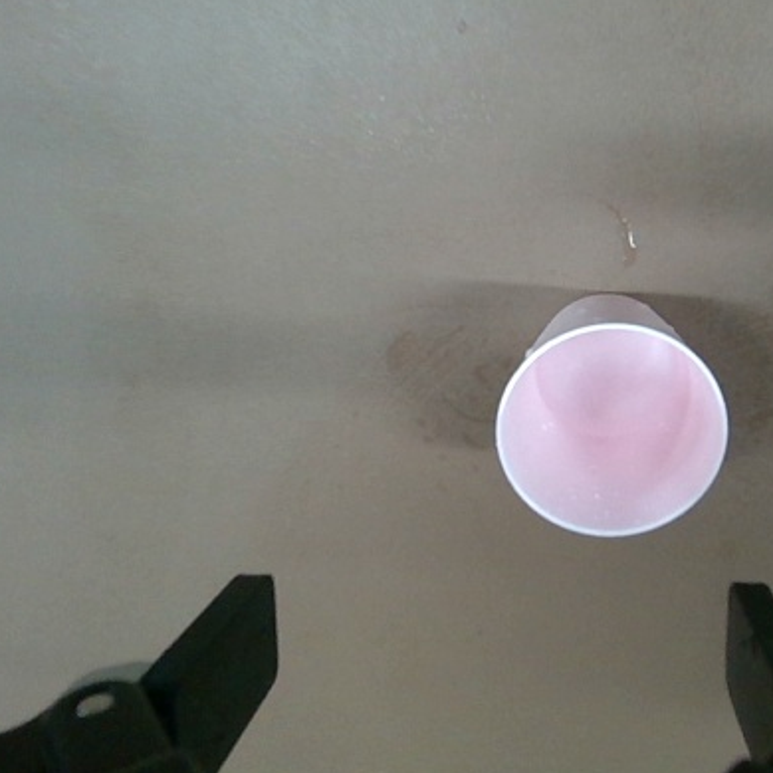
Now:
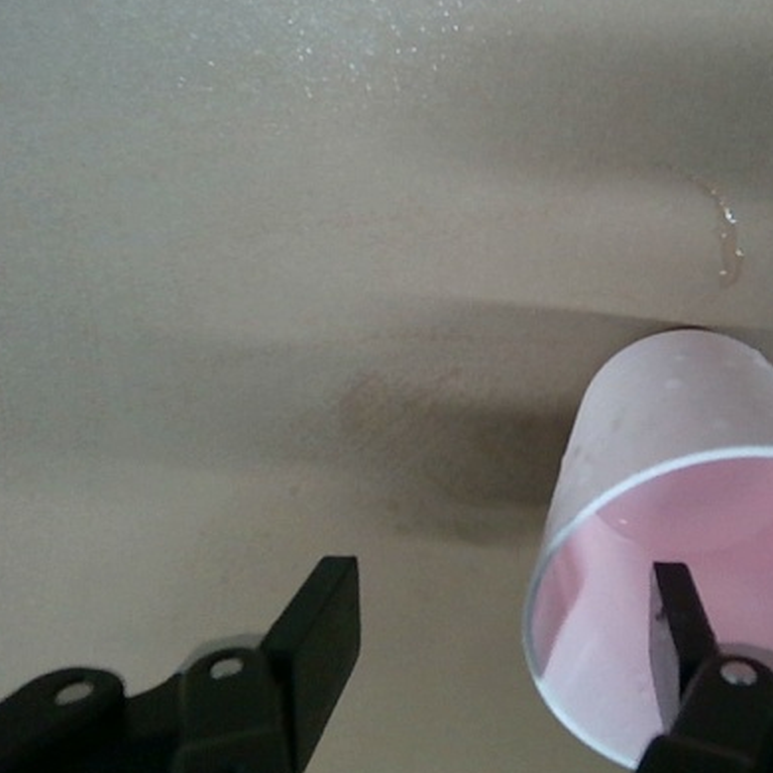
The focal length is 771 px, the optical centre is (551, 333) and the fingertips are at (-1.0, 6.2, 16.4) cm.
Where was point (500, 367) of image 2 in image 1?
[489, 324]
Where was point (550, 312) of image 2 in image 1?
[519, 287]
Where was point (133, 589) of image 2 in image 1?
[248, 489]
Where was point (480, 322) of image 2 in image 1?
[476, 295]
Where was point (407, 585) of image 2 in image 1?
[431, 481]
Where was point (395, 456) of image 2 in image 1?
[422, 387]
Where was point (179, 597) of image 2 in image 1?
[279, 493]
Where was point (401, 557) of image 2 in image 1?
[427, 460]
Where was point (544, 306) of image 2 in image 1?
[515, 283]
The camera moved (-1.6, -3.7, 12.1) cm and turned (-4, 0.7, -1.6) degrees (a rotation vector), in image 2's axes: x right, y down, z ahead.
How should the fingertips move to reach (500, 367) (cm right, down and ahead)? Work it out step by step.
In image 1: (489, 324)
Lens distortion: small
Without the rotation = (489, 324) rotated by (4, -0.7, 1.6) degrees = (480, 268)
Disparity in y = 268 - 367 = -99 px
Pixels from centre = 268 - 333 = -65 px
Depth = (focal length × move down - pixels from centre × move ahead) / disparity = (771 × (-3.7) - (-65) × 12.1) / (-99) = (-2852.7 - (-786.5)) / (-99) = -2066.2 / (-99) = 20.9 cm
Right of the camera = (x - centre x) × depth / focal length = (500 - 551) × 20.9 / 771 = -1.4 cm
Down from the camera = (y - centre y) × depth / focal length = (367 - 333) × 20.9 / 771 = 0.9 cm
Offset = (right, down, depth) - fingertips = (-1.4, 0.9, 20.9) - (-1.0, 6.2, 16.4) = (-0.4, -5.3, 4.5) cm
Would closing now pinch that exact spot? no
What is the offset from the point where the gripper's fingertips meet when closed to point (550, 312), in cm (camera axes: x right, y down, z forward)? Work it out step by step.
In image 1: (519, 287)
Lens distortion: small
Without the rotation = (519, 287) rotated by (4, -0.7, 1.6) degrees = (511, 232)
Disparity in y = 232 - 312 = -80 px
Pixels from centre = 232 - 333 = -101 px
Depth = (focal length × move down - pixels from centre × move ahead) / disparity = (771 × (-3.7) - (-101) × 12.1) / (-80) = (-2852.7 - (-1222.1)) / (-80) = -1630.6 / (-80) = 20.4 cm
Right of the camera = (x - centre x) × depth / focal length = (550 - 551) × 20.4 / 771 = 0.0 cm
Down from the camera = (y - centre y) × depth / focal length = (312 - 333) × 20.4 / 771 = -0.6 cm
Offset = (right, down, depth) - fingertips = (0.0, -0.6, 20.4) - (-1.0, 6.2, 16.4) = (1.0, -6.8, 4.0) cm
Would closing now pinch that exact spot? no
